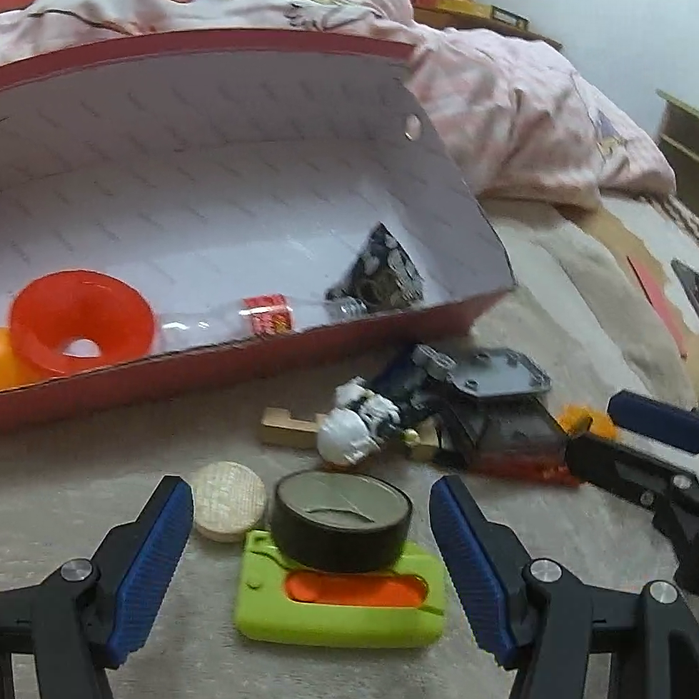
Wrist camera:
In the real world, how wide is the black tape roll at pixel 342,520? Answer: About 4.6 centimeters.
Which is nearer to the camera, would you say: the patterned pouch at pixel 378,274 or the wooden disc at pixel 228,502? Answer: The wooden disc.
What distance separates the red cardboard box at pixel 220,375 from the camera? Answer: About 18.9 centimeters.
Guess how far the black tape roll at pixel 342,520 is from the lens. Answer: About 13.1 centimeters.
